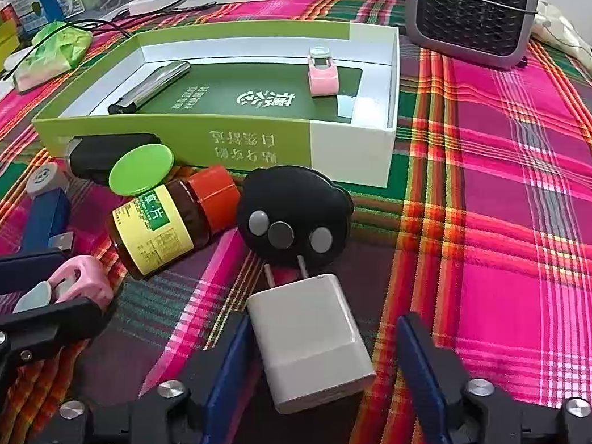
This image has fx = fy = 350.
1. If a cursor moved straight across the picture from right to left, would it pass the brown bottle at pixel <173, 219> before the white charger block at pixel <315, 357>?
no
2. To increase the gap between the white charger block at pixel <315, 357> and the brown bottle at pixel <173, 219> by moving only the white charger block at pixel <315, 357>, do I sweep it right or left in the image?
right
